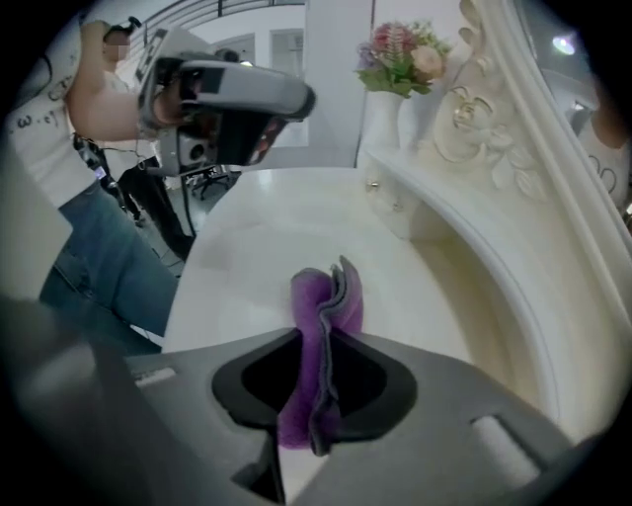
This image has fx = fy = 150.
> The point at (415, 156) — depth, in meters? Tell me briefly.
The range from the camera to the point at (415, 156) is 0.247 m.
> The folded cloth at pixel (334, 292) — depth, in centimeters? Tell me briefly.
The z-distance from the camera to the folded cloth at pixel (334, 292) is 11.5 cm.
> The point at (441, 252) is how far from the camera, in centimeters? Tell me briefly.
From the viewpoint of this photo, the point at (441, 252) is 19.4 cm away.
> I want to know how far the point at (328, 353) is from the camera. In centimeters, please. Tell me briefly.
Along the camera's viewing axis, the point at (328, 353) is 9.1 cm out.
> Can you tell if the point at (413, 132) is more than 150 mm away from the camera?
yes
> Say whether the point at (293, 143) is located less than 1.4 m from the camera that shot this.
yes
